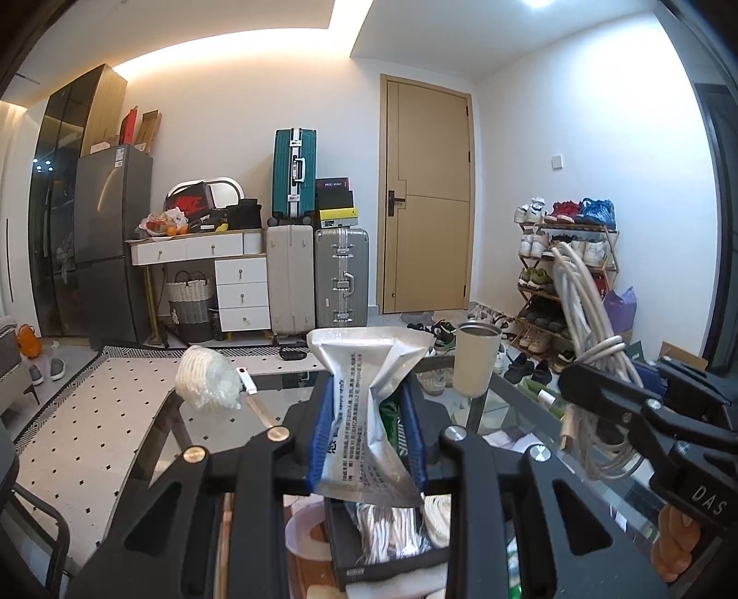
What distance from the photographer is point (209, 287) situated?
1.65 meters

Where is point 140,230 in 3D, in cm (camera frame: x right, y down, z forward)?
(-149.9, -50.4, 137.9)

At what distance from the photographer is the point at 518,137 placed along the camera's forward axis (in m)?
1.75

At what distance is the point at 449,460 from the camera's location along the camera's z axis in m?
0.07

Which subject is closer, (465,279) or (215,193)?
(215,193)

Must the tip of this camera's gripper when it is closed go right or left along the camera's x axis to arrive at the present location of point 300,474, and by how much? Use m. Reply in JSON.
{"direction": "left", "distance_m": 0.018}

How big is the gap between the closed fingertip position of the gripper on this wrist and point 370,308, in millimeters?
2247

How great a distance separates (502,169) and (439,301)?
1343 mm

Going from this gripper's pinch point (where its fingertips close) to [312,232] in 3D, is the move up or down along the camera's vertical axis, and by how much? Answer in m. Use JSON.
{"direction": "up", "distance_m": 0.489}

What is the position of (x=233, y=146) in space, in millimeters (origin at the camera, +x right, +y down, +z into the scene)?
(-1031, -1233, 1760)

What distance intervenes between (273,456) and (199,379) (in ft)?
1.29

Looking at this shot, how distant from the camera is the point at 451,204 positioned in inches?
92.05

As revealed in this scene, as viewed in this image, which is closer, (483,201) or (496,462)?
(496,462)

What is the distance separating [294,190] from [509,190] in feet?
5.50

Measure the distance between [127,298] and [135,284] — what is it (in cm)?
12.0

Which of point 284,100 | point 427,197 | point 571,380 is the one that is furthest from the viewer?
point 427,197

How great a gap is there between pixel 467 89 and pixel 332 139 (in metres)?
1.53

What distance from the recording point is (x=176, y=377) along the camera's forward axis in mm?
376

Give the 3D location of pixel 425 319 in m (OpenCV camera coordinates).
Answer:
(0.483, 0.108, 2.304)

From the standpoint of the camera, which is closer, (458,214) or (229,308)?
(229,308)

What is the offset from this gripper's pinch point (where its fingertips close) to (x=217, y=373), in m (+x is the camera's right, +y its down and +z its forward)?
(-0.247, 0.076, 0.282)

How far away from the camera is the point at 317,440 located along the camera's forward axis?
0.08 m

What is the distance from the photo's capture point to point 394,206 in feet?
7.28

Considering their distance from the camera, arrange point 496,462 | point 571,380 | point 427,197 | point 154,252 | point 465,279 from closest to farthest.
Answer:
point 496,462 → point 571,380 → point 154,252 → point 427,197 → point 465,279

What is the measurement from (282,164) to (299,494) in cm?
180.2

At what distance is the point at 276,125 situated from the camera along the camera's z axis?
1.80 m

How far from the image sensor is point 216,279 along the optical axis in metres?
1.59
